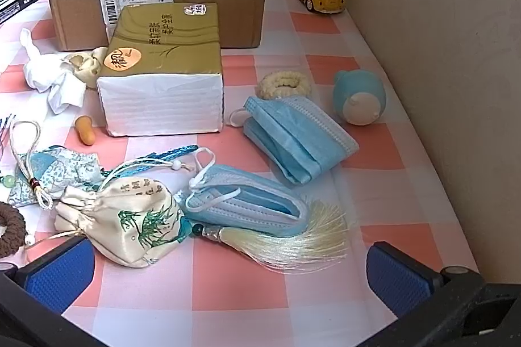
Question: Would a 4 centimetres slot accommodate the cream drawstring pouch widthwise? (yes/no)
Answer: no

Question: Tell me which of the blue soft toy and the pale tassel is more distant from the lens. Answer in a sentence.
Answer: Between the blue soft toy and the pale tassel, the greater distance from the camera belongs to the blue soft toy.

